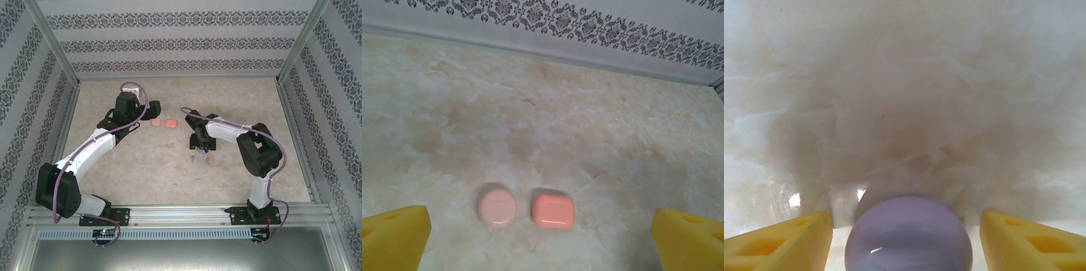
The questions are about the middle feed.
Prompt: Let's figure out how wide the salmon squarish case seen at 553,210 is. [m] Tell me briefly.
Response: 0.059 m or so.

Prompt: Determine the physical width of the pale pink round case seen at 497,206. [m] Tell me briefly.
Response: About 0.047 m across.

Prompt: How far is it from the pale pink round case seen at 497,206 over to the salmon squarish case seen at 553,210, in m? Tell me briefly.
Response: Straight line: 0.075 m.

